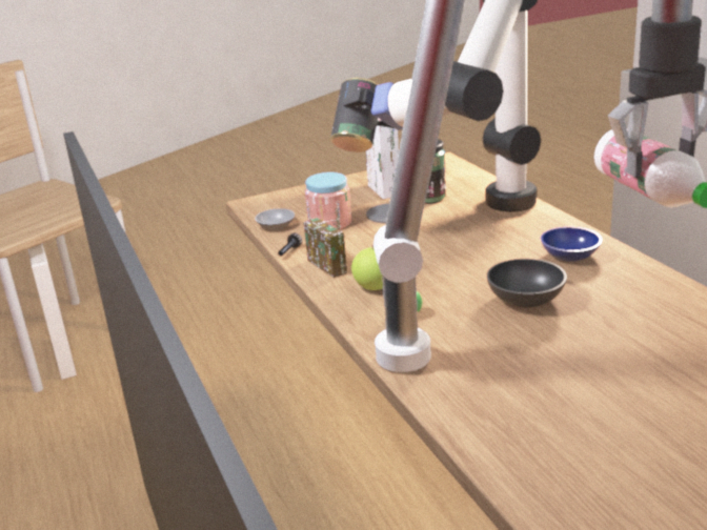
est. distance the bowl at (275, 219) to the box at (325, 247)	1 foot
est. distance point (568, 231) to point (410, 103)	2 feet
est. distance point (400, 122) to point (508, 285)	1 foot
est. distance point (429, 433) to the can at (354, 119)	2 feet
